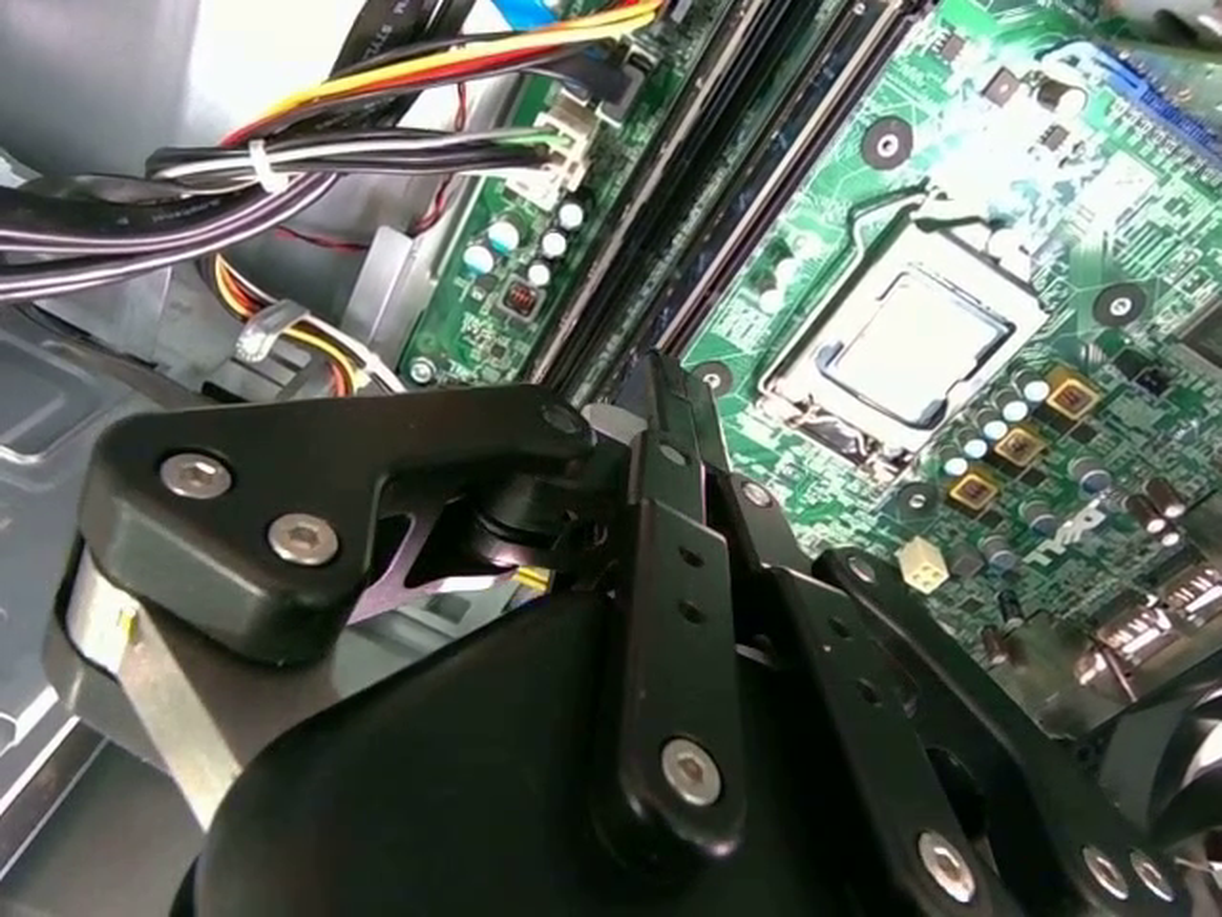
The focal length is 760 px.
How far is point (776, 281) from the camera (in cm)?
20.0
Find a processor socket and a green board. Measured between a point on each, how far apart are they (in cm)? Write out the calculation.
Processor socket: at (927, 319), depth ≈ 19.5 cm
Green board: at (1110, 209), depth ≈ 18.0 cm
Difference across the image ≈ 4.5 cm
Depth difference = 19.5 - 18.0 = 1.5 cm
Straight-line distance = √(difference across the image² + depth difference²) = √(4.5² + 1.5²) = 4.7 cm
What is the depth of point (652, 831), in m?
0.058
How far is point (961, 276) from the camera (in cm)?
18.9
